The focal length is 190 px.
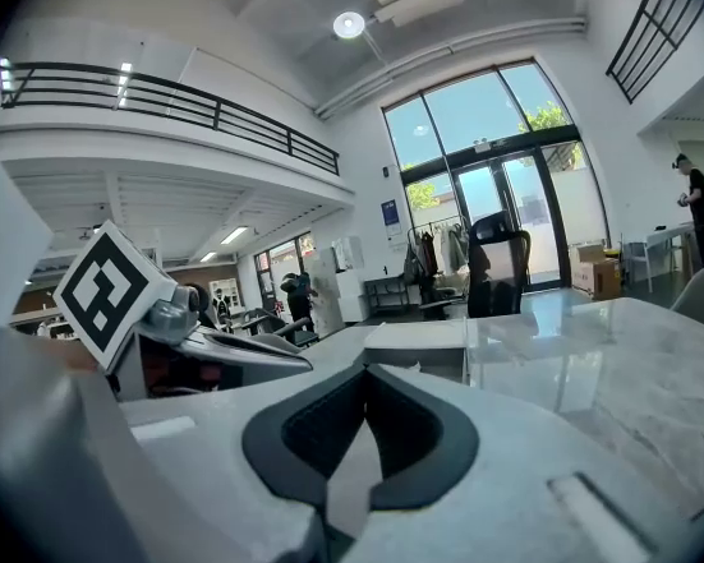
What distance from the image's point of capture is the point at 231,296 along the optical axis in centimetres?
556.0

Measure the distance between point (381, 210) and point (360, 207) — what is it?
469mm

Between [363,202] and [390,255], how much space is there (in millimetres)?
1246

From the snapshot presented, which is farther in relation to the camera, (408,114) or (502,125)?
(408,114)

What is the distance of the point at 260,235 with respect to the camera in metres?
5.25

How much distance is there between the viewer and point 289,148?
2764mm

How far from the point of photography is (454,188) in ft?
9.70

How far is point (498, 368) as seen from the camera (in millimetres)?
323

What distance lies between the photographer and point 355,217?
3.85 metres

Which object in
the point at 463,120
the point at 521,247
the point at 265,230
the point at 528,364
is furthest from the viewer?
the point at 265,230

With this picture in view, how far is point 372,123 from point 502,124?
8.558ft

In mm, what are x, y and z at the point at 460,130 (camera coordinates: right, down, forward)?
(1981, -2820, 2662)

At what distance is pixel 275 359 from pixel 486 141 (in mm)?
4214

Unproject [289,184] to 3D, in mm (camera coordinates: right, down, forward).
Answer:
(-938, -1406, 2588)

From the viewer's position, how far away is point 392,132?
3.36 meters

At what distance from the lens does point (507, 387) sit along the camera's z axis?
262 mm

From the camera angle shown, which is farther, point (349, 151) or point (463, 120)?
point (349, 151)

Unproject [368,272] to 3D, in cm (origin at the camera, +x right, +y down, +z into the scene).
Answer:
(33.2, -18.0, 386.2)

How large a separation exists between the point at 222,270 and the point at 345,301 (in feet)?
14.18

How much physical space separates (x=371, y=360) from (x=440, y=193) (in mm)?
3592

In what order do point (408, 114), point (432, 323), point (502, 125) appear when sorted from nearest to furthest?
point (432, 323) → point (502, 125) → point (408, 114)

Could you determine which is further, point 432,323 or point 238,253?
point 238,253

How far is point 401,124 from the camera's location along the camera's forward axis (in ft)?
10.59
